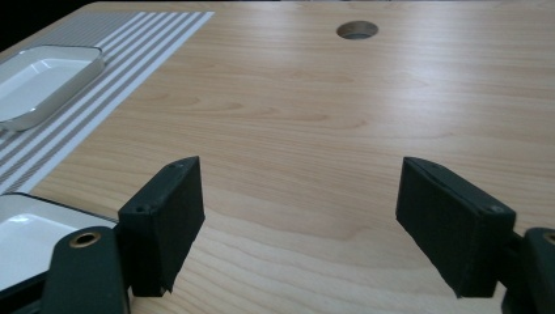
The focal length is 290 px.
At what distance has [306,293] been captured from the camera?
0.519 ft

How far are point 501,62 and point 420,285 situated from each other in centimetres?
23.6

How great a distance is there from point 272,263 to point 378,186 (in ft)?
0.292

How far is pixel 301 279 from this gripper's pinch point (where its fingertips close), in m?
0.082

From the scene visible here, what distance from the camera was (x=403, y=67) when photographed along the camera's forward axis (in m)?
0.283

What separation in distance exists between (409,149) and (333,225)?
0.283ft

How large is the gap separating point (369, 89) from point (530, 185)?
5.52 inches

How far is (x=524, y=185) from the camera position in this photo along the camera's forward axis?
0.182 metres

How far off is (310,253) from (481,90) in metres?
0.207

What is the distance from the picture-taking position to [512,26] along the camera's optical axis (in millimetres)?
301

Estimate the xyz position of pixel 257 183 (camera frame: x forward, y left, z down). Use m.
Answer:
(0.213, 0.015, 0.020)

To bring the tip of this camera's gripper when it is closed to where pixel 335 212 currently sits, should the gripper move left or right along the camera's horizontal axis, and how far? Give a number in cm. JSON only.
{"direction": "right", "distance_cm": 3.0}

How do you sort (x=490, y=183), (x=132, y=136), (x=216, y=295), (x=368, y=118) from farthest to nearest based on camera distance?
1. (x=132, y=136)
2. (x=368, y=118)
3. (x=490, y=183)
4. (x=216, y=295)

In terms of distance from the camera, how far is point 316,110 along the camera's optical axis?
258 millimetres

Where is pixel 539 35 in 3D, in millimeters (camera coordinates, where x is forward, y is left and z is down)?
(283, -262, -120)

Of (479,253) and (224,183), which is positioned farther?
(224,183)

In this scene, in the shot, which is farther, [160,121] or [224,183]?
[160,121]

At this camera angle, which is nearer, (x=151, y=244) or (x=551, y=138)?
(x=151, y=244)

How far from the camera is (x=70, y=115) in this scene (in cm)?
31.0

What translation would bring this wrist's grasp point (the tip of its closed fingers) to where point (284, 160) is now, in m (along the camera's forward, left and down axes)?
(0.112, 0.003, -0.004)

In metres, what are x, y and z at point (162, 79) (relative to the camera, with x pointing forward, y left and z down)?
(0.334, 0.134, -0.091)

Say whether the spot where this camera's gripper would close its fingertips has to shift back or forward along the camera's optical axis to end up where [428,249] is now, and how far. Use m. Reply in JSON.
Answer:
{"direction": "back", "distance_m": 0.033}

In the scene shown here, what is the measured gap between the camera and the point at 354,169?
209 millimetres

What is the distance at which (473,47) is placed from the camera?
287mm

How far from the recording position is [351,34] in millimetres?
342

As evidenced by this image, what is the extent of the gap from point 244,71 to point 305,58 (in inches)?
2.78

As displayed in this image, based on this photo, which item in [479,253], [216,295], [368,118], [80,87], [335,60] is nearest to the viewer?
[479,253]
